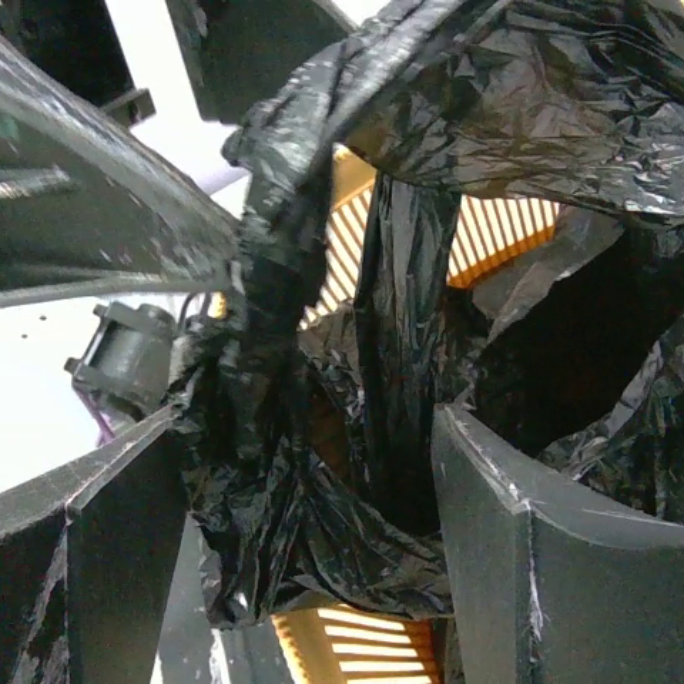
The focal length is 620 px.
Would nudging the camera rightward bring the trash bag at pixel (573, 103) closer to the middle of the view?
Yes
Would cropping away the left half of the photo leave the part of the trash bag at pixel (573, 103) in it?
Yes
